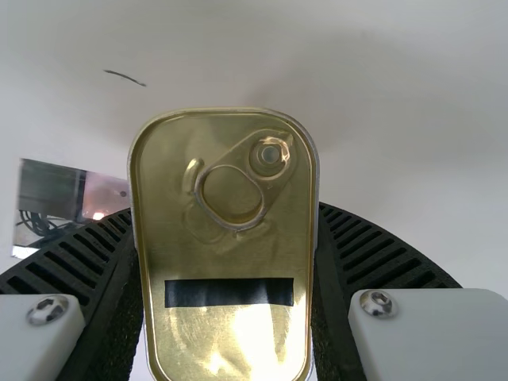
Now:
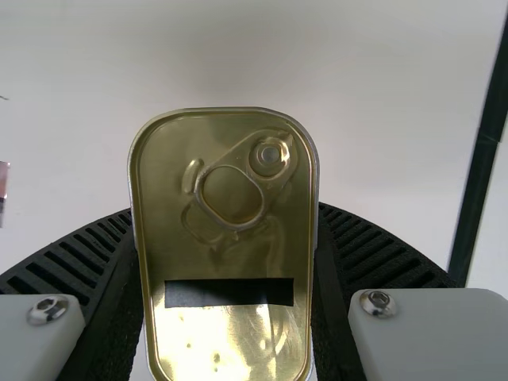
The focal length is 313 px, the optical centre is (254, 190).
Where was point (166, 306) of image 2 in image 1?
moved
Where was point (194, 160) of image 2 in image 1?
moved
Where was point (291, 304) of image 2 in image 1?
moved
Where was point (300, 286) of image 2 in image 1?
moved
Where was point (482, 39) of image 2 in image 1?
out of view
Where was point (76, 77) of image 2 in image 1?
[271, 57]
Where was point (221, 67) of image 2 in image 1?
[490, 55]
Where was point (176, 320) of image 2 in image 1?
moved
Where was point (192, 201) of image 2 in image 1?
moved
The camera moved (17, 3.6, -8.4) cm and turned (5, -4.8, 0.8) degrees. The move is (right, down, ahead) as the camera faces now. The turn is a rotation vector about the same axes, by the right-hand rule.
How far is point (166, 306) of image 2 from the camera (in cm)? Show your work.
Match in image 1: it moved, so can't triangulate
Depth ≈ 9.3 cm
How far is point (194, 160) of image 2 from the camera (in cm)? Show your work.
Match in image 1: it moved, so can't triangulate
Depth ≈ 8.8 cm
